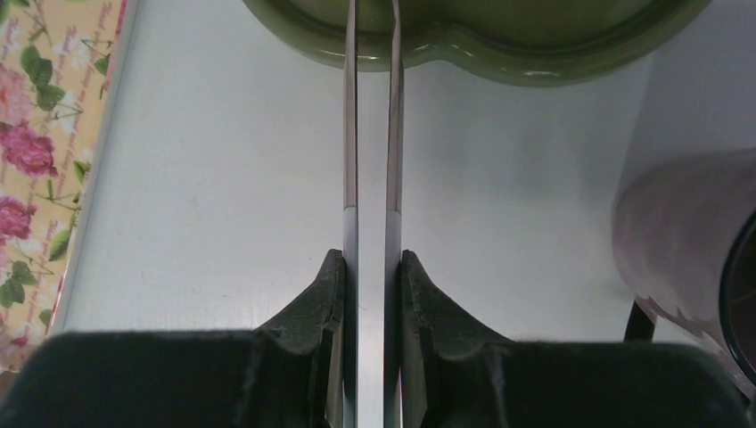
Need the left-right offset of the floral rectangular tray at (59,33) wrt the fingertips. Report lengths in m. left by 0.183
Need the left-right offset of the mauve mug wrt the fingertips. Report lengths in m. right by 0.110
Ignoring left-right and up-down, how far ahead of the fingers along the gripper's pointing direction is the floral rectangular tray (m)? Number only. 0.138
